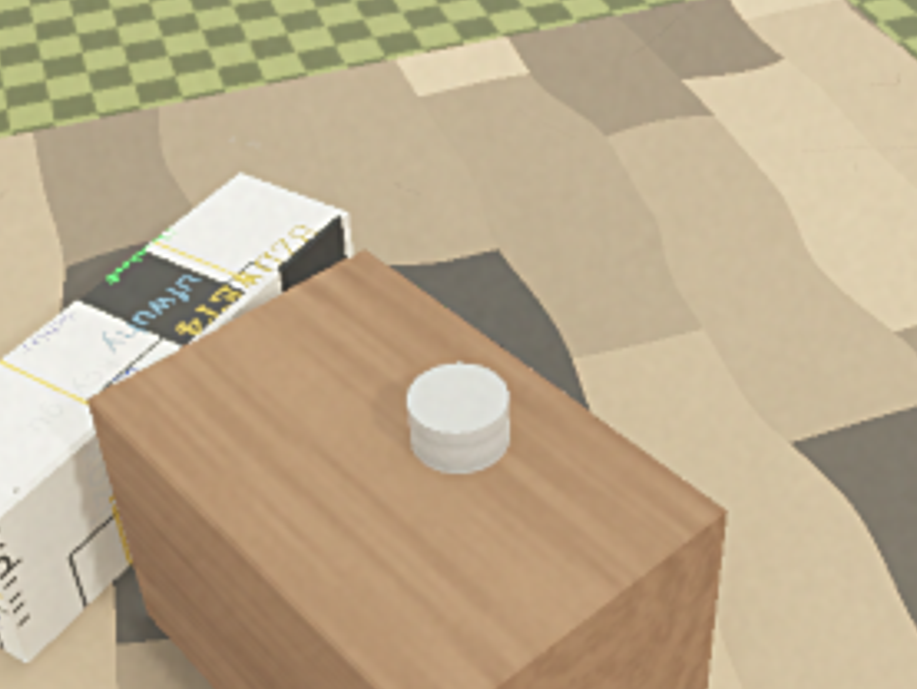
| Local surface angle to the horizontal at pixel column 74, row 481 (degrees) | 90 |
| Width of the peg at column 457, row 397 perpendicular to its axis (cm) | 1.3 |
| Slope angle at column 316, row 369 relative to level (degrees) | 0 |
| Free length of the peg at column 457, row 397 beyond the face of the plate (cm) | 0.7 |
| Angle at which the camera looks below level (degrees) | 41 |
